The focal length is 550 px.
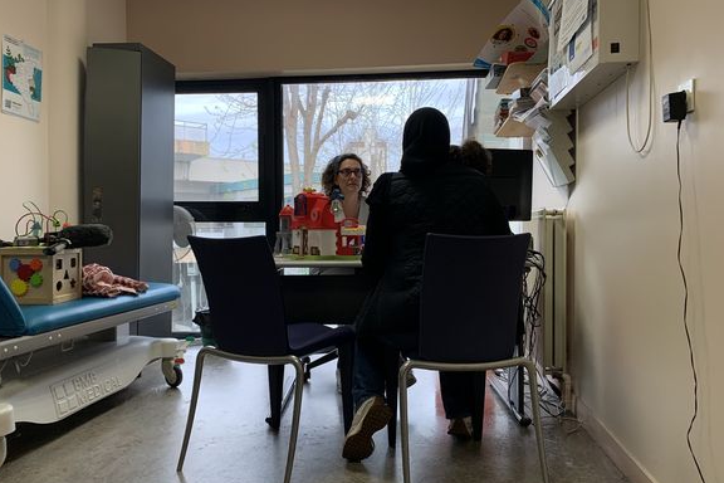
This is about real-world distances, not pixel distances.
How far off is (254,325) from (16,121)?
2.34 meters

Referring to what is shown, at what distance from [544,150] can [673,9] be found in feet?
3.54

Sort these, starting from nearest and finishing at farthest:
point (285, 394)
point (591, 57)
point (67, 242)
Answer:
1. point (591, 57)
2. point (67, 242)
3. point (285, 394)

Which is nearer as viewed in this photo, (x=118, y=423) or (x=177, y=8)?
(x=118, y=423)

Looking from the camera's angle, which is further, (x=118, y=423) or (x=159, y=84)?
(x=159, y=84)

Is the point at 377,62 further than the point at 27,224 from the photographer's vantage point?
Yes

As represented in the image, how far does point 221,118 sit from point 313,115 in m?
0.73

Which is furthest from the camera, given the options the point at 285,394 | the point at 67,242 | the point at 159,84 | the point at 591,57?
the point at 159,84

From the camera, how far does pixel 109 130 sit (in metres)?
3.49

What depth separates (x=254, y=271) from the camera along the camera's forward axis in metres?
1.73

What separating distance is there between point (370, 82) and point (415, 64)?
416mm

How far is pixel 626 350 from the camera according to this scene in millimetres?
1919

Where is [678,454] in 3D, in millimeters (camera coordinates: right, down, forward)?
(890, 600, 1537)

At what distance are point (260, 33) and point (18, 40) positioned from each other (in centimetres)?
160

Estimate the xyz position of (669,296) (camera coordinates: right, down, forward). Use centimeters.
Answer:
(89, 16, 159)

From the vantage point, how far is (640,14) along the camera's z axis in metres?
1.79

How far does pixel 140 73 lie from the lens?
11.4 ft

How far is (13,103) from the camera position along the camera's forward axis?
10.1 feet

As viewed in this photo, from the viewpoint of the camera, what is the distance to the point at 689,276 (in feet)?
4.80

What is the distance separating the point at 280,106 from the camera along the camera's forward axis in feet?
14.0

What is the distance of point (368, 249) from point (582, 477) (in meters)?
1.08

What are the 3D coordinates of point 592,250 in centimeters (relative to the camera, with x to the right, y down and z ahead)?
(96, 4, 228)

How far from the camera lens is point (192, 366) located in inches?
134
